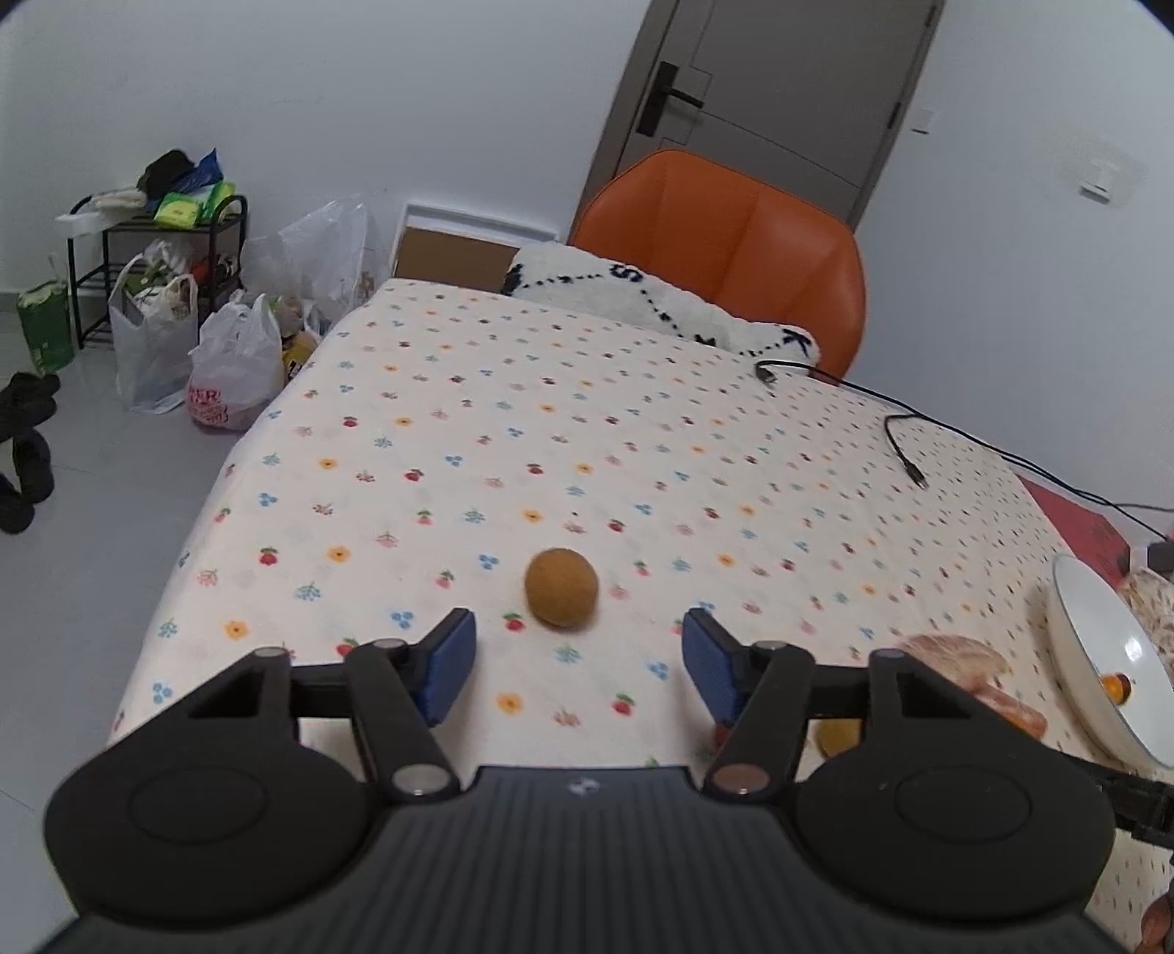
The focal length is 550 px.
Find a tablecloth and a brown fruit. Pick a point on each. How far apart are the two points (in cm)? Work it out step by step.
Tablecloth: pixel (588, 412), depth ≈ 30.5 cm
Brown fruit: pixel (562, 588), depth ≈ 17.8 cm
Gap in the image plane ≈ 7.7 cm
Depth gap = 30.5 − 17.8 = 12.7 cm
Total distance = √(gap in the image plane² + depth gap²) = √(7.7² + 12.7²) = 14.9 cm
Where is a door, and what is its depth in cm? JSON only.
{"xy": [778, 96], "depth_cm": 122.4}
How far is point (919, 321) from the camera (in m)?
1.232
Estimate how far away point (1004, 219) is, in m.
0.921
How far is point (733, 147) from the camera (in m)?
1.334
